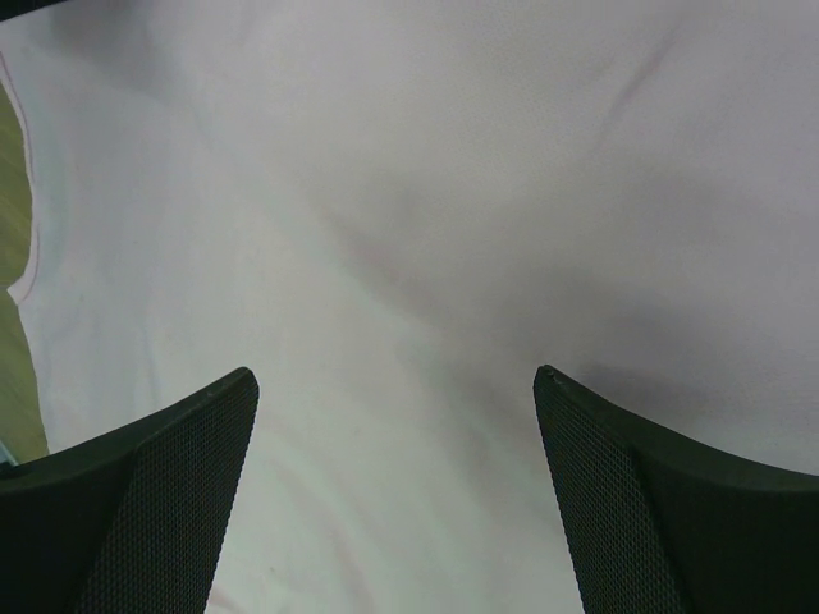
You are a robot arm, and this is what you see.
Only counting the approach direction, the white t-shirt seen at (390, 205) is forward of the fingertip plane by 2.8 inches.
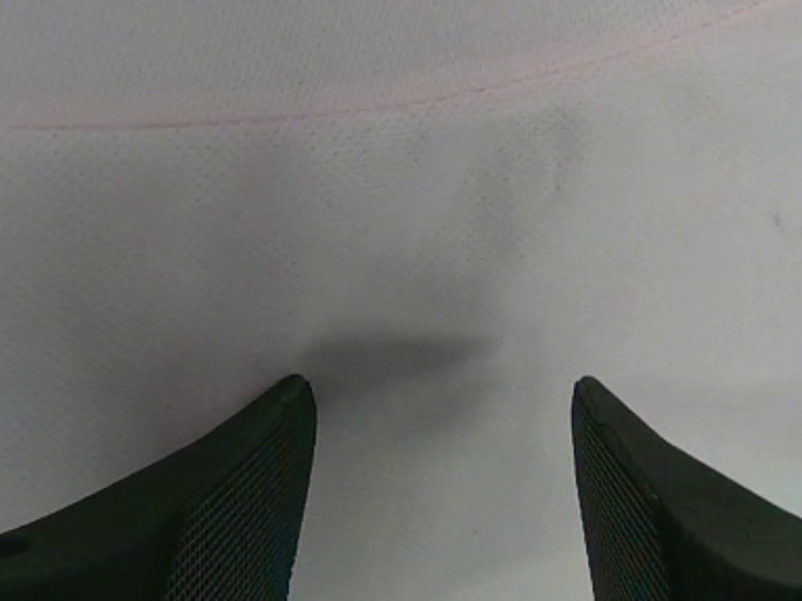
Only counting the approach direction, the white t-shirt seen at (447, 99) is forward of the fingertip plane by 1.6 inches.
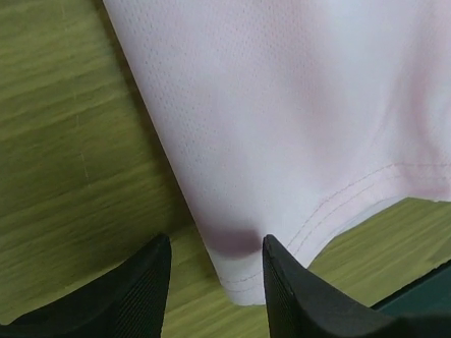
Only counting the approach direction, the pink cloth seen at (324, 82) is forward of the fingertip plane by 1.6 inches.
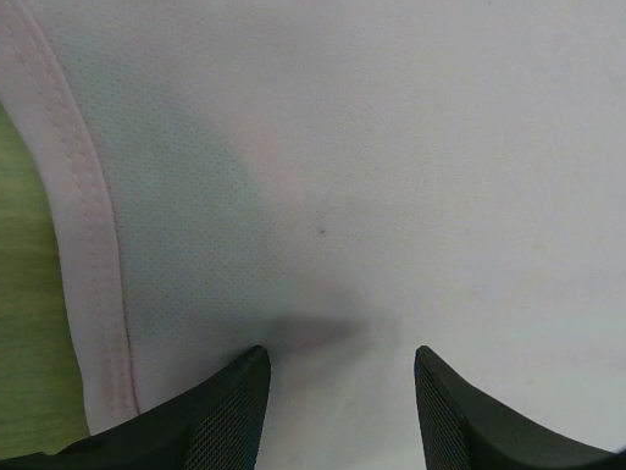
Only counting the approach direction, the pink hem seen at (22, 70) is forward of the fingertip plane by 1.1 inches.
